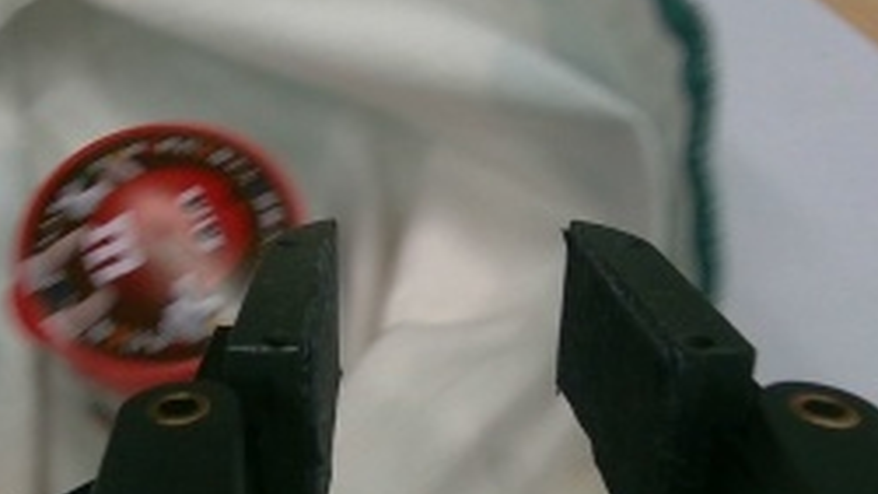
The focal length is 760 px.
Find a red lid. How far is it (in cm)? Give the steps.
Position in the image: (155, 215)
Edges: (67, 354), (219, 131)
Span in pixels = √((219 − 67)² + (354 − 131)²) = 270 px
Real span ≈ 6.1 cm
Distance = focal length × real span / span in pixels = 760 × 6.1 / 270 = 17.2 cm
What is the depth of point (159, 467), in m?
0.061
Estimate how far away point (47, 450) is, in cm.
20.5
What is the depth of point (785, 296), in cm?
26.2
